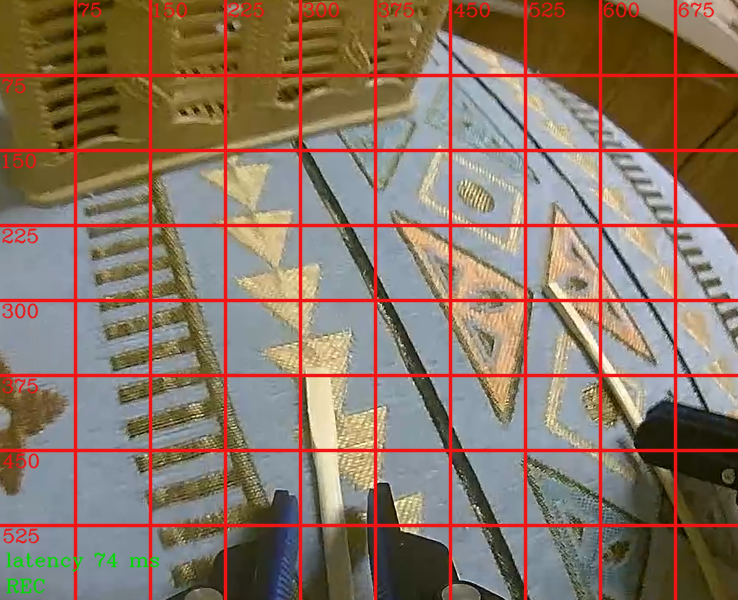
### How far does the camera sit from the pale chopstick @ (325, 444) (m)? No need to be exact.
0.13 metres

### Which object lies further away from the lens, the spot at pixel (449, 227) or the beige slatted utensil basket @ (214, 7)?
the spot at pixel (449, 227)

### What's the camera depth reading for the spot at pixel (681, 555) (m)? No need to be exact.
0.14 metres

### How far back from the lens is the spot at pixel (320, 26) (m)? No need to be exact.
0.16 metres

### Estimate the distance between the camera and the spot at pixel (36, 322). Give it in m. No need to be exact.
0.13 metres

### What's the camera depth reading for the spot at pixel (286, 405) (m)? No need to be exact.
0.14 metres

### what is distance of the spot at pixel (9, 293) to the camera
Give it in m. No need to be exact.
0.13 metres

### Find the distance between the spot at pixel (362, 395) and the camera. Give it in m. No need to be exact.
0.15 metres

